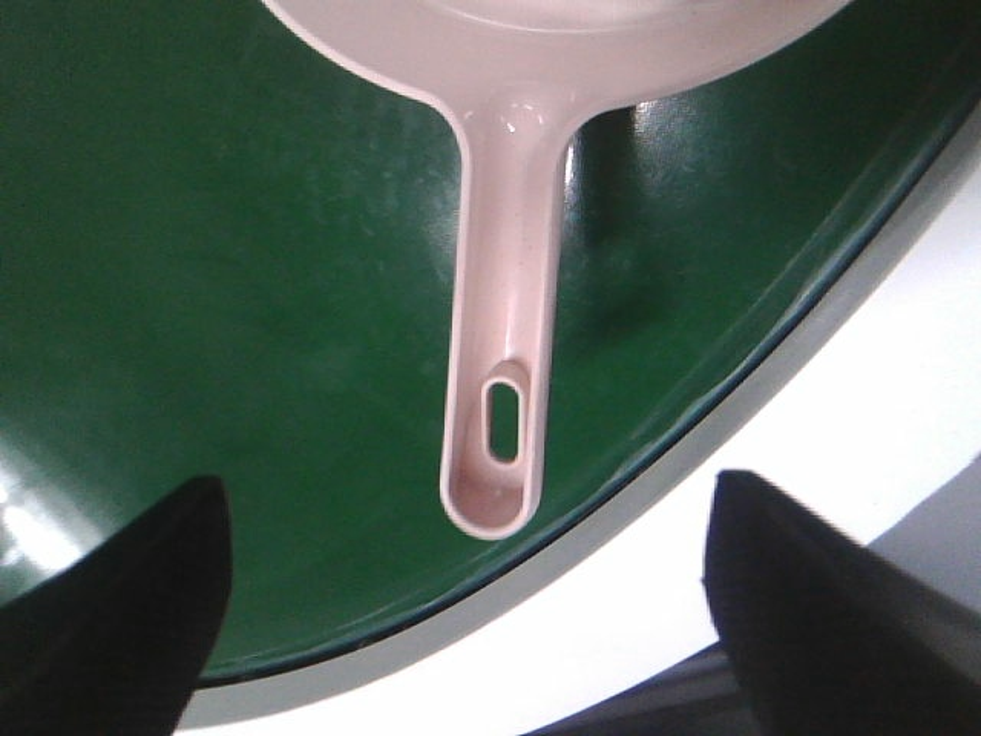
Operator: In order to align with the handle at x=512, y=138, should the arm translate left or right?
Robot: right
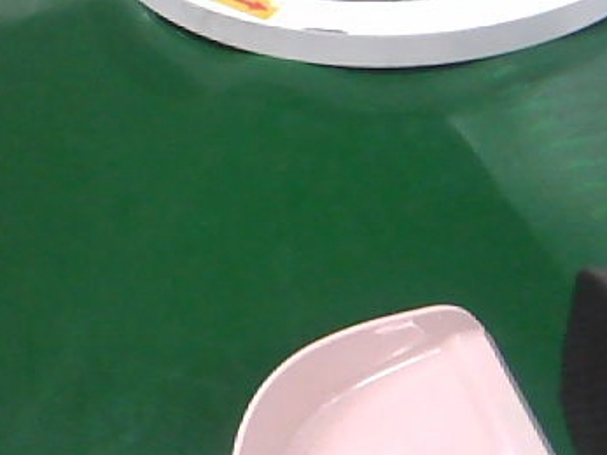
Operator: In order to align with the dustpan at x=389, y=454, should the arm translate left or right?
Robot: right
